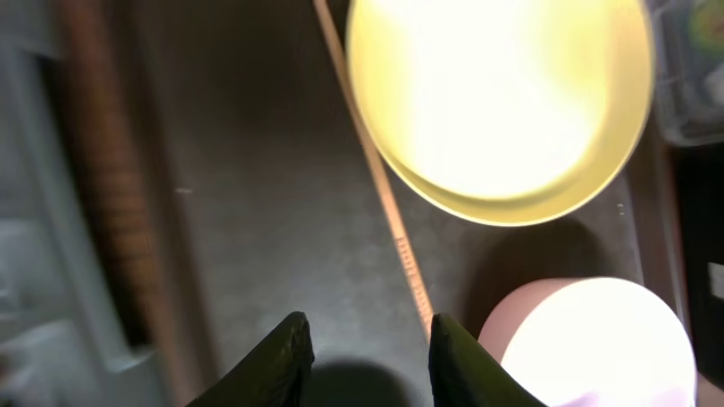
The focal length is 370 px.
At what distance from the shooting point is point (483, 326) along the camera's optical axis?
226mm

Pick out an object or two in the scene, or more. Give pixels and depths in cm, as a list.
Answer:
- chopstick [385,204]: 21.2 cm

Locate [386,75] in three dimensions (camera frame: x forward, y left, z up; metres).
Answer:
(0.204, -0.012, 0.072)

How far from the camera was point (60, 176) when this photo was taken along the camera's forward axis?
15.8 cm

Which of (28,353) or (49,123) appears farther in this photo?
(49,123)

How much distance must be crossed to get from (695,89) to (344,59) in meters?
0.226

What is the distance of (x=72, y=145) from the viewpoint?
180 millimetres

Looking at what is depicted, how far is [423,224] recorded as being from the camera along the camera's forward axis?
0.217 meters

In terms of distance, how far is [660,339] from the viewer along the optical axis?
20.2 centimetres

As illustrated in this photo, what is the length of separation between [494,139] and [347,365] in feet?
0.520

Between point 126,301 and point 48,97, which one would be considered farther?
point 126,301

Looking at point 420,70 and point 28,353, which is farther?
point 420,70

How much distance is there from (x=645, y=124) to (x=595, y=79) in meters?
0.050

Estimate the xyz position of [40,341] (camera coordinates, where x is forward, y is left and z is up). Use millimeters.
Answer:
(130, 116, -49)

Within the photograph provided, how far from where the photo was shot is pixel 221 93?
0.193 meters

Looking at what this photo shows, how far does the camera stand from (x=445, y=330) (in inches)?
3.22

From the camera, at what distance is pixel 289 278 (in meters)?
0.203

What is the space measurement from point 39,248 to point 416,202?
17.3 centimetres
